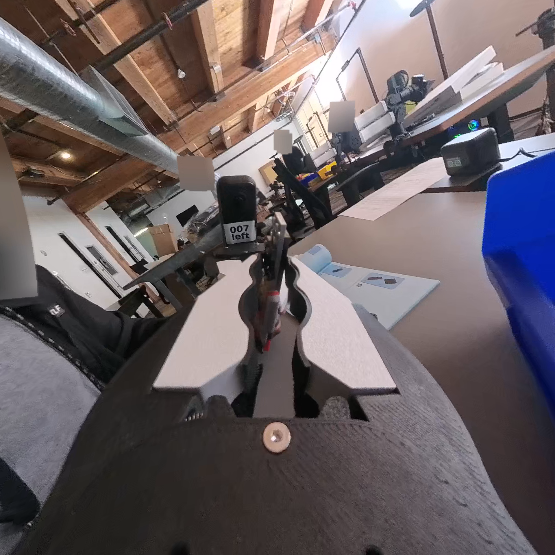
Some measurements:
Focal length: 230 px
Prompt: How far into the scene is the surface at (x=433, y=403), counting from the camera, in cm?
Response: Approximately 6.2 cm

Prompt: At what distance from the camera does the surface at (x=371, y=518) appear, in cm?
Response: Approximately 4.0 cm

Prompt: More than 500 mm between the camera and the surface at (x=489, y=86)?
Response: Yes

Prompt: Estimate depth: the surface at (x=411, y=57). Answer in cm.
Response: Approximately 368.5 cm

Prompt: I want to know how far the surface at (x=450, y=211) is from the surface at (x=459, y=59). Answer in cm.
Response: Approximately 466.1 cm

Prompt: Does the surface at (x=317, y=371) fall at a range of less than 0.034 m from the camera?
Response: No

